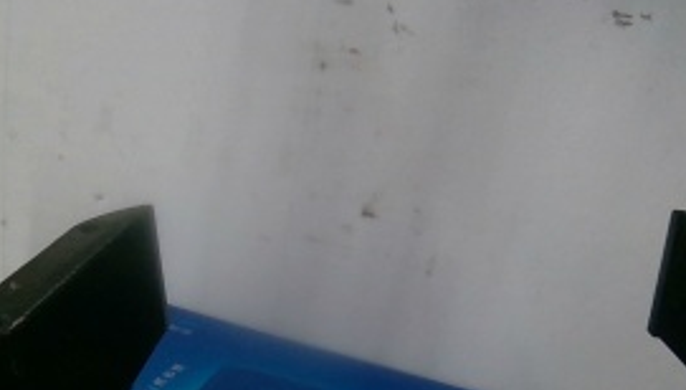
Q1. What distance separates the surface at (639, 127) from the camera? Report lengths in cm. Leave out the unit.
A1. 24

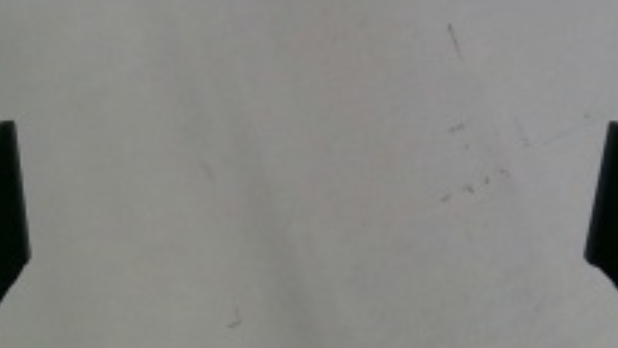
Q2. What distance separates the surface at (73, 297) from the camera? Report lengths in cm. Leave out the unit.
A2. 26

